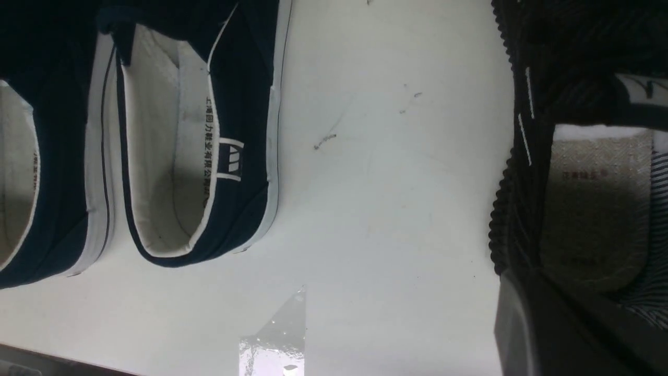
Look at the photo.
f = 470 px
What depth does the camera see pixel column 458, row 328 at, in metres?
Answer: 0.301 m
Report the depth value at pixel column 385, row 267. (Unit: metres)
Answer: 0.308 m
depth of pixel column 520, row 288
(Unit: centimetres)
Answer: 10.6 cm
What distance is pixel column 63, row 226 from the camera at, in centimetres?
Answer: 29.3 cm
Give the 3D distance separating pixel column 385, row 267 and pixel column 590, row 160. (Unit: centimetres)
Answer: 13.4 cm
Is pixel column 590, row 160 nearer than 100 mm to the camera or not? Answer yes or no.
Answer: no
